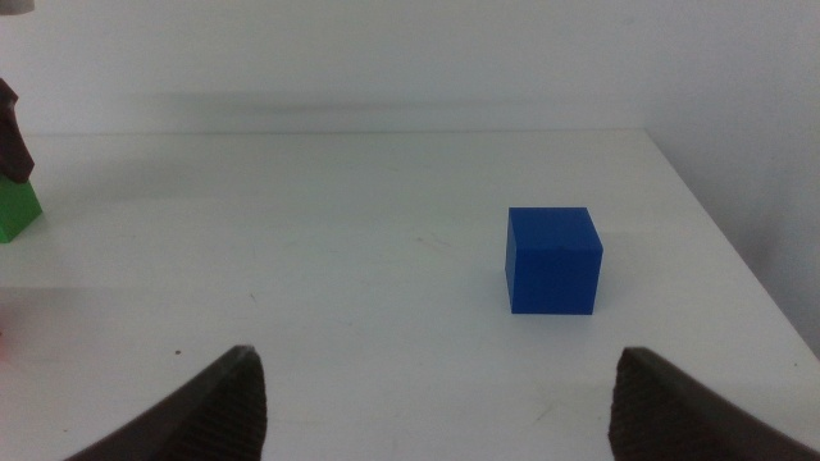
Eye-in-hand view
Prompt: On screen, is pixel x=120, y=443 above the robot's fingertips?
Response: No.

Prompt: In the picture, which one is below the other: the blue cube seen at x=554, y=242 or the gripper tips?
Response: The gripper tips.

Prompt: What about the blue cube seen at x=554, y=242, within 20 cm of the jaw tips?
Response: No.

